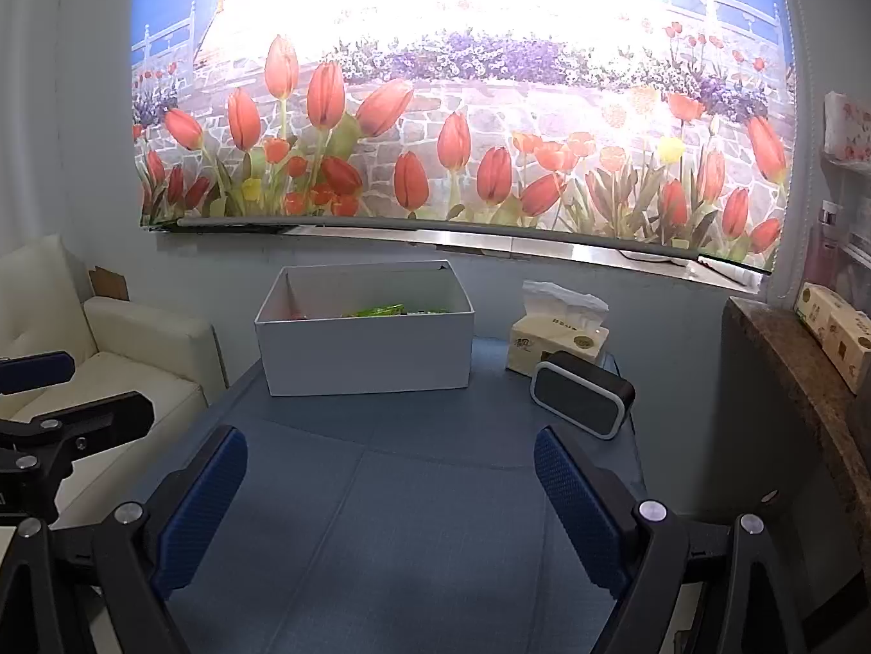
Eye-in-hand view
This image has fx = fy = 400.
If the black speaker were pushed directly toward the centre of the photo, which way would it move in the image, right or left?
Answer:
left
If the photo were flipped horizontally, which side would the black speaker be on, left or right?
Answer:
left
